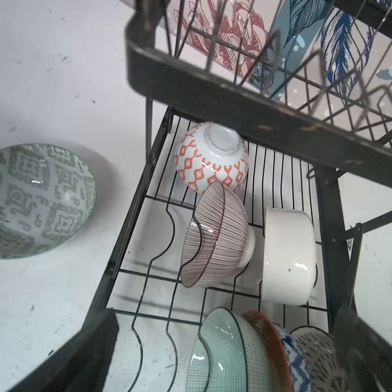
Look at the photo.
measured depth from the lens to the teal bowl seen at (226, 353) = 0.252 meters
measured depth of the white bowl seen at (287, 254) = 0.212 meters
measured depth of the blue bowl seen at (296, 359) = 0.174 meters
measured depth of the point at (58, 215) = 0.287 meters
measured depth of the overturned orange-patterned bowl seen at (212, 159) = 0.287 meters
